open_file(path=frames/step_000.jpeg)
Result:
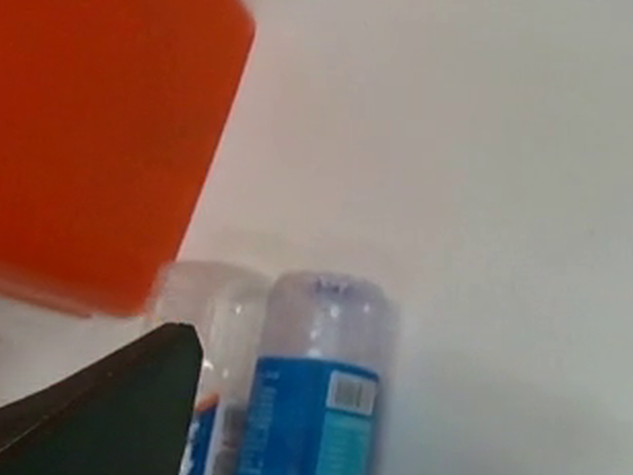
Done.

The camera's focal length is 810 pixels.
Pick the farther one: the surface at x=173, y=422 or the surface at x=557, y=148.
The surface at x=557, y=148.
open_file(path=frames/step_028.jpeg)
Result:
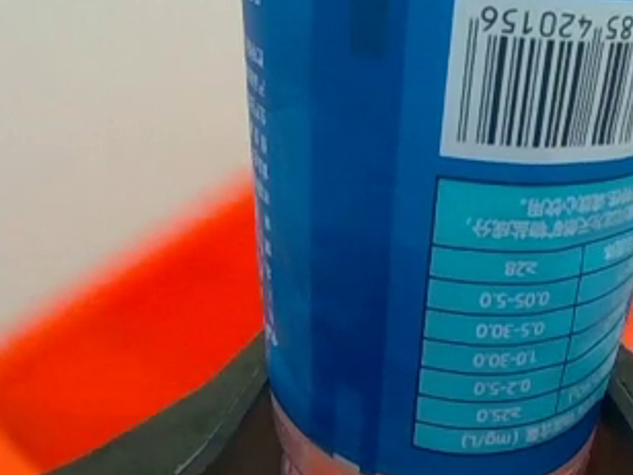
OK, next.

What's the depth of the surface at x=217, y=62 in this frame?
Roughly 78cm.
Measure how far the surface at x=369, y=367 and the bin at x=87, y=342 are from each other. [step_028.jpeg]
Roughly 44cm.
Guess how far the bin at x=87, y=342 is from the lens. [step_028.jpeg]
Roughly 51cm.
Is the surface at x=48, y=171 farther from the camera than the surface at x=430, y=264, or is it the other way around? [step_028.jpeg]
The surface at x=48, y=171.
